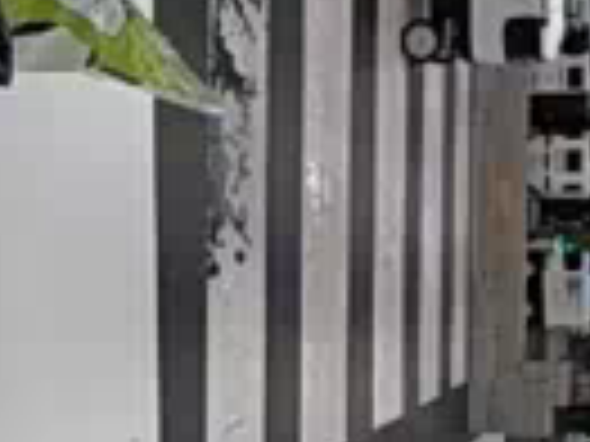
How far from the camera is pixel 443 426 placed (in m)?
5.60

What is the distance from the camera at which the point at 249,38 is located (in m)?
2.81

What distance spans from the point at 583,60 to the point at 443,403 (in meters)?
4.61

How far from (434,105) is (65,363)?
191.17 inches

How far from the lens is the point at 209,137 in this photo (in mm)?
2558

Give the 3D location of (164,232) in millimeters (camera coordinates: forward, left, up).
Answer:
(2309, 297, -32)

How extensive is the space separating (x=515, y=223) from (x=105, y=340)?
7657mm

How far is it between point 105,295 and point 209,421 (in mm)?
2010

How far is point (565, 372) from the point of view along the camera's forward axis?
8398mm

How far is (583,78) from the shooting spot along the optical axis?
9125 mm

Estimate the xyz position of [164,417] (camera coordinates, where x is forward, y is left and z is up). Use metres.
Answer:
(2.280, 0.302, -0.460)

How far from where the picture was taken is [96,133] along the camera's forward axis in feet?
1.86

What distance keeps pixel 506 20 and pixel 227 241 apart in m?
2.28

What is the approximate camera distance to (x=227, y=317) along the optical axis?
2.64 metres

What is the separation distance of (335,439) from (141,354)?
3044 millimetres

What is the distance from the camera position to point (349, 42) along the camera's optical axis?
3767 millimetres

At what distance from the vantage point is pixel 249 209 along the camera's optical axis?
279.0cm

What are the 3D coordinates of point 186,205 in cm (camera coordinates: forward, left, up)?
(241.5, 25.6, 3.2)

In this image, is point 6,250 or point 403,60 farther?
point 403,60
